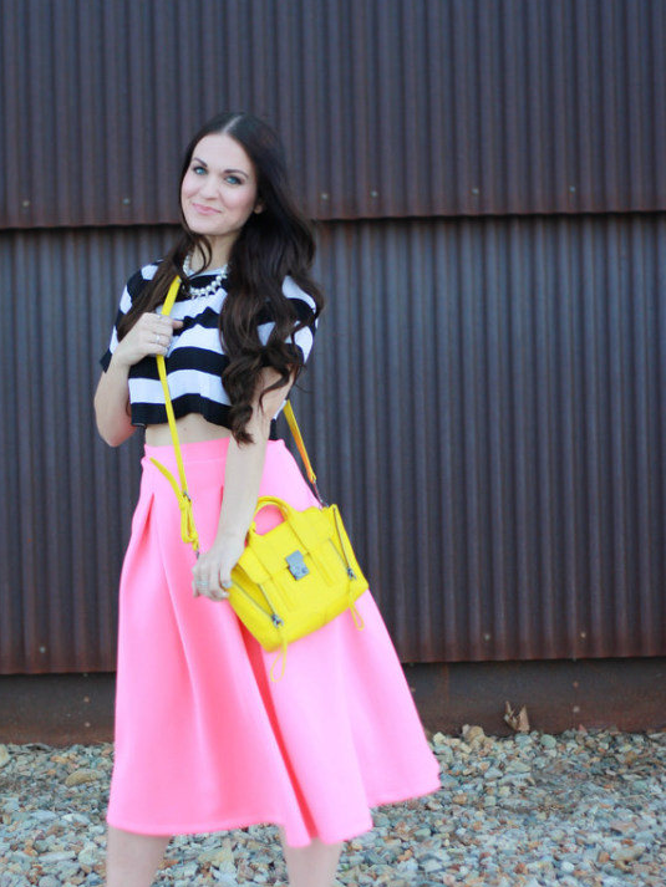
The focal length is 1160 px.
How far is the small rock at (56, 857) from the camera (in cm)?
376.2
